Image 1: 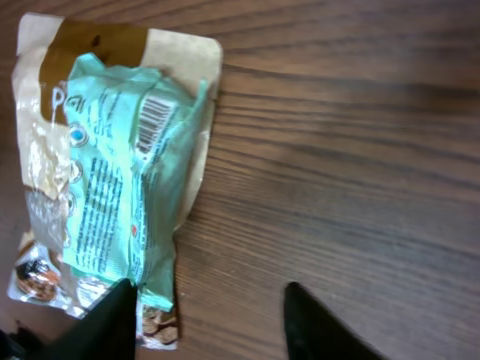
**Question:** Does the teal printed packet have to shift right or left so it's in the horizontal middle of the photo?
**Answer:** Right.

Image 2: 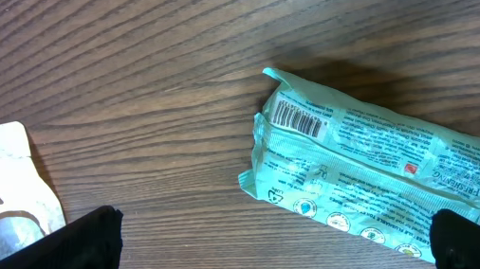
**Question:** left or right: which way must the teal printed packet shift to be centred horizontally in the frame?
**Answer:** Left.

